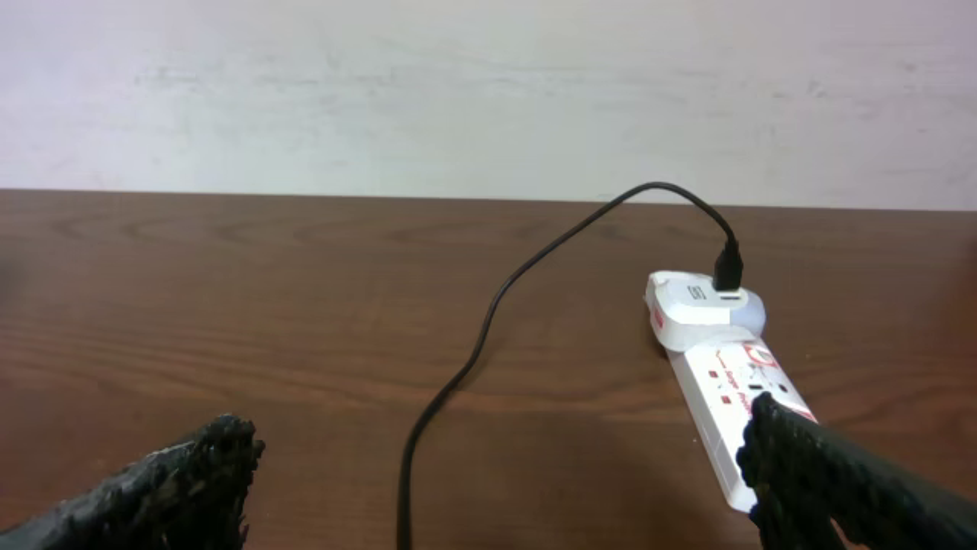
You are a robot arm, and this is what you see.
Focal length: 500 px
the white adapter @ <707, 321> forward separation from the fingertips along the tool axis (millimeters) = 212
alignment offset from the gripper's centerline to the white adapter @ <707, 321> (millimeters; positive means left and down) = (-146, 93)
